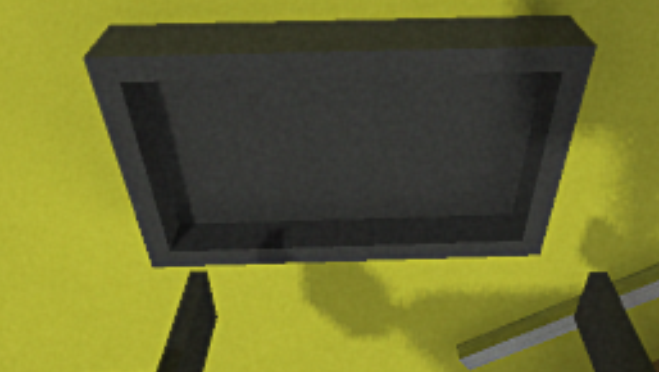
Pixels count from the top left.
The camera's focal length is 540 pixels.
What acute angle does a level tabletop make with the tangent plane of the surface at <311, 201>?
Roughly 0 degrees.
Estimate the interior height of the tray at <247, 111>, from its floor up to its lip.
Roughly 0.012 meters.
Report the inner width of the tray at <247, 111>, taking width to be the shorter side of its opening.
Roughly 0.059 meters.
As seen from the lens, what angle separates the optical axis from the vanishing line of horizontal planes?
Roughly 49 degrees.
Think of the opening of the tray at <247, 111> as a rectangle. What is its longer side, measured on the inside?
Roughly 0.108 meters.
